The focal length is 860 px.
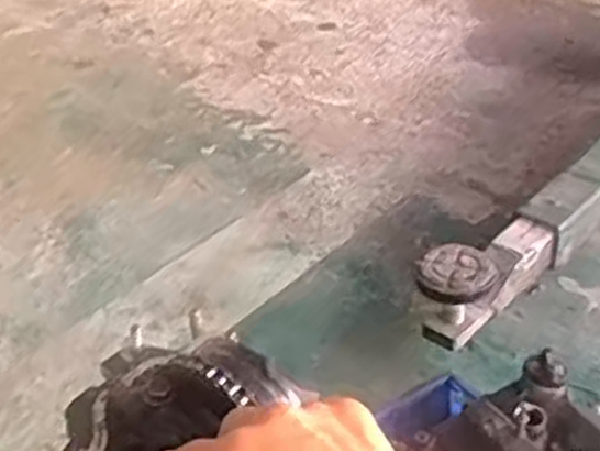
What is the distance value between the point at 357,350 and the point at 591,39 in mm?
1343

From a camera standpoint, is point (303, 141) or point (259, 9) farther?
point (259, 9)

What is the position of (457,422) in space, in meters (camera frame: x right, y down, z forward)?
(0.177, 0.221, 0.962)

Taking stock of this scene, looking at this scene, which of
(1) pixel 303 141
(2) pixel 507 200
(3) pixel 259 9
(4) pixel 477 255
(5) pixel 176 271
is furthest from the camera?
(3) pixel 259 9

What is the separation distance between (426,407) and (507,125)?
0.980m

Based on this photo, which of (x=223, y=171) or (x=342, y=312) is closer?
(x=342, y=312)

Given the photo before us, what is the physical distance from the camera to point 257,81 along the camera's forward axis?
82.27 inches

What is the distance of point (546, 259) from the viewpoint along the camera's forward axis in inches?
53.21

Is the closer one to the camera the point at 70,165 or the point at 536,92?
the point at 70,165

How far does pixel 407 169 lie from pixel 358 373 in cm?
59.9

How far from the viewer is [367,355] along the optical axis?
4.131ft

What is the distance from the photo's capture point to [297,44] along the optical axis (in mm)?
2296

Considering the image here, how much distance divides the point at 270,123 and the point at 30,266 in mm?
653

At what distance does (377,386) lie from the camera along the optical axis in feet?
4.039

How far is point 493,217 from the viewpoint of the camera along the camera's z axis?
1538 mm

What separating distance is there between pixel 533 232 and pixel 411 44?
3.521 feet

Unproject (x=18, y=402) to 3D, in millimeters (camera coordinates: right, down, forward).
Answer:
(-398, 249, 1244)

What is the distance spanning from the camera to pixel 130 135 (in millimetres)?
1827

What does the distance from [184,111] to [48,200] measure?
1.364 ft

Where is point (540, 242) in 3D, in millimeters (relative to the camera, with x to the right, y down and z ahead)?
(380, 27, 1347)

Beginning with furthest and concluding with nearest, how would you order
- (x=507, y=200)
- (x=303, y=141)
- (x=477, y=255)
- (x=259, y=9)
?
(x=259, y=9) > (x=303, y=141) > (x=507, y=200) > (x=477, y=255)

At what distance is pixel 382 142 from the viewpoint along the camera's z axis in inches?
72.80

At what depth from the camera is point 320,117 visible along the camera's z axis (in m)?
1.935
